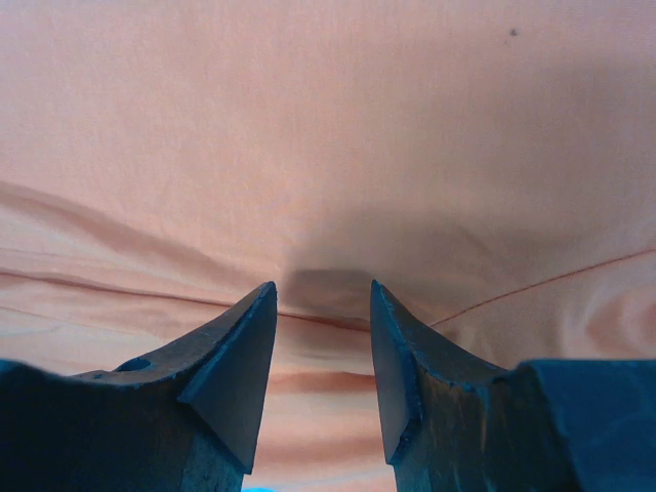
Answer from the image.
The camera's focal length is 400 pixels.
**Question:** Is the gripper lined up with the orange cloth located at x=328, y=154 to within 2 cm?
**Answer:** No.

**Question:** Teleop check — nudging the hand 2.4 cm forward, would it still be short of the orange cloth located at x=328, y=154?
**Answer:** Yes.

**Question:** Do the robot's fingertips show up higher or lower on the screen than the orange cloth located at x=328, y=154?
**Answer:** Lower.

